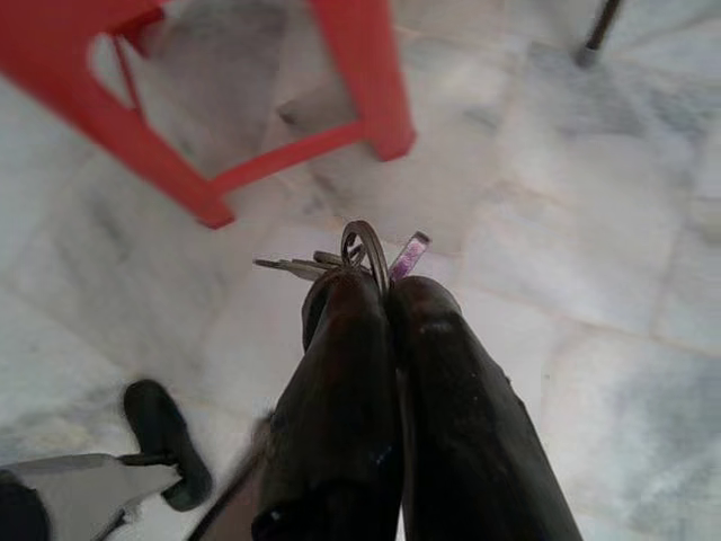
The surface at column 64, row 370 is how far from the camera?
27.1 inches.
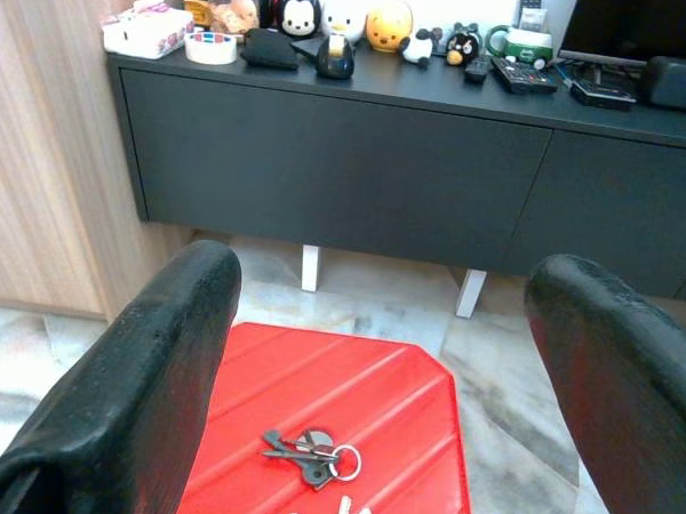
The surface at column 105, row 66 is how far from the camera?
32.6 inches.
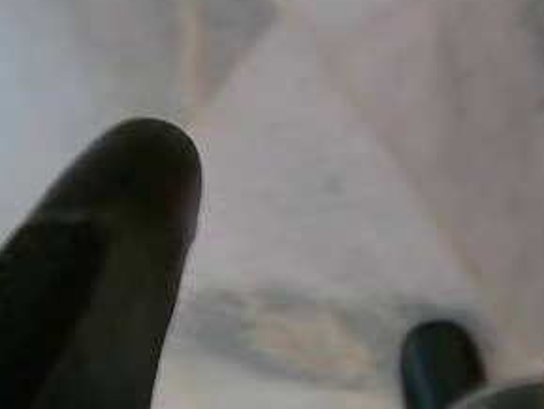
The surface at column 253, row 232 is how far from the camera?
25.9 inches.
